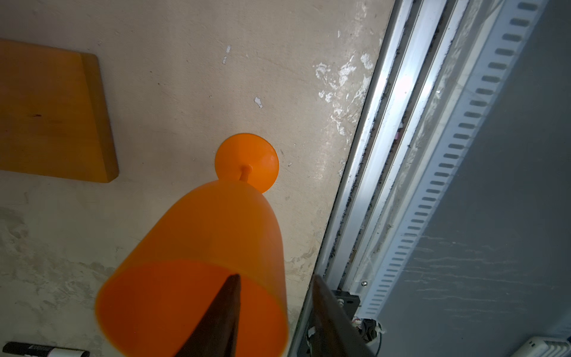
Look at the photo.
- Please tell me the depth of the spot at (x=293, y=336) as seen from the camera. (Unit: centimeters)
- About 38.2 cm
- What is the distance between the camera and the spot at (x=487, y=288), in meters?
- About 0.320 m
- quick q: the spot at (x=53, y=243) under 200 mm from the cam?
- No
